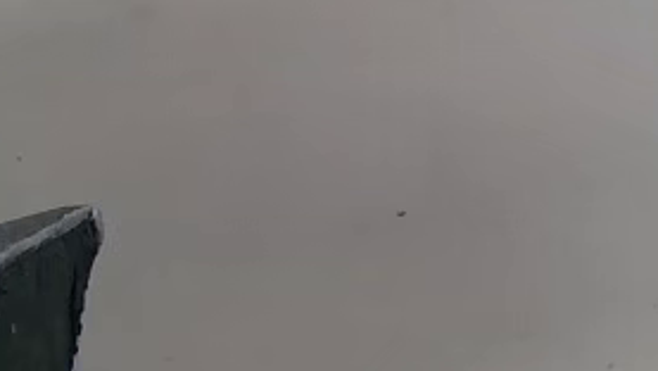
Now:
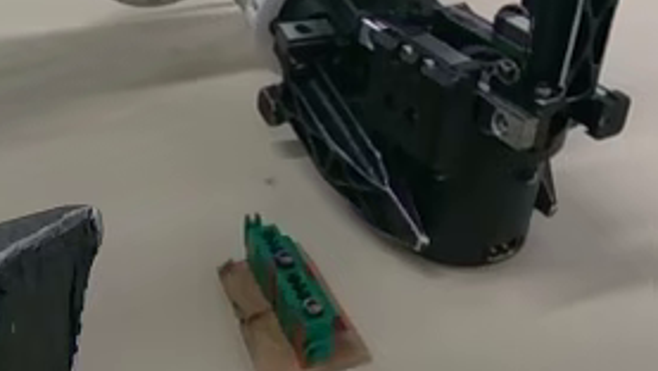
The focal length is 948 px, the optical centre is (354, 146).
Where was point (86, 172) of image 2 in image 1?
out of view
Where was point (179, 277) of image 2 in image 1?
out of view
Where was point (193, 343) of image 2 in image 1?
out of view
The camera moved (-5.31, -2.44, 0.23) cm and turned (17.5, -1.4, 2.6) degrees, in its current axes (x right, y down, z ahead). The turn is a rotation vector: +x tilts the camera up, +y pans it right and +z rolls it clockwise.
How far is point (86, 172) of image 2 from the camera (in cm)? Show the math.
Same point in image 1: out of view, so can't triangulate
Depth ≈ 31.5 cm
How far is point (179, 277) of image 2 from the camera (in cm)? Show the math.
Same point in image 1: out of view, so can't triangulate
Depth ≈ 27.1 cm
